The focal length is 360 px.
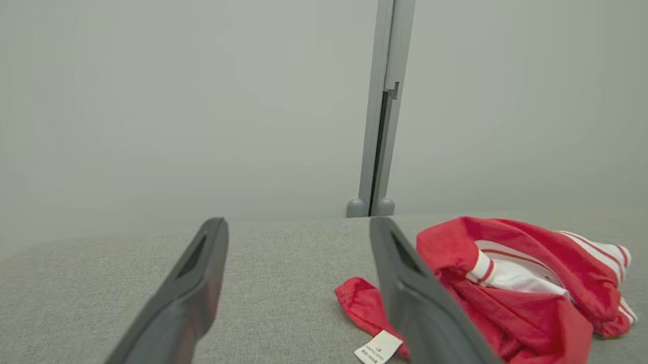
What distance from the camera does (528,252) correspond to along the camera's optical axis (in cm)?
28.9

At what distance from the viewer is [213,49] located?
2.174ft

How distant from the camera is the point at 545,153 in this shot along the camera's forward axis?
869mm

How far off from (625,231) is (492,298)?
36.8 centimetres

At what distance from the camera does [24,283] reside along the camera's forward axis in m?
0.35

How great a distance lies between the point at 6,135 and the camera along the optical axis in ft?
2.13

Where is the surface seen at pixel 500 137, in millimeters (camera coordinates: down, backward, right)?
(-101, -834, 400)

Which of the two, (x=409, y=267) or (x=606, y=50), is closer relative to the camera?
(x=409, y=267)

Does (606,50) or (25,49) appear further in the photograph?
(606,50)

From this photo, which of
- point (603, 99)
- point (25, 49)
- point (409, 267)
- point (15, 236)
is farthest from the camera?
point (603, 99)

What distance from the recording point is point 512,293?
0.851 feet

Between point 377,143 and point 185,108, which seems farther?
point 377,143

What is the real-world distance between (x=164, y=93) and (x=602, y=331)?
0.72 meters

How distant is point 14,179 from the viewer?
68.4cm

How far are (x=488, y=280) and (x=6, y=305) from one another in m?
0.44

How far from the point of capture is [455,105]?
786 mm

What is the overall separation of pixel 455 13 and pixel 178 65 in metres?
0.53

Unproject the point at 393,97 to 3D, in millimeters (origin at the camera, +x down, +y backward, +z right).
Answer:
(-175, -760, 145)

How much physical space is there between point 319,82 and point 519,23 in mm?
414

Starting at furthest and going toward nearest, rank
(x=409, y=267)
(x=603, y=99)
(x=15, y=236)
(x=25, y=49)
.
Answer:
(x=603, y=99) → (x=15, y=236) → (x=25, y=49) → (x=409, y=267)

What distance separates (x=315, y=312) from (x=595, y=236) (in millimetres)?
395

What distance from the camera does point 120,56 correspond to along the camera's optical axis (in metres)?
0.64

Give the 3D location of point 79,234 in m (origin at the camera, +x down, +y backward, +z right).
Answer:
(0.116, -0.753, -0.538)
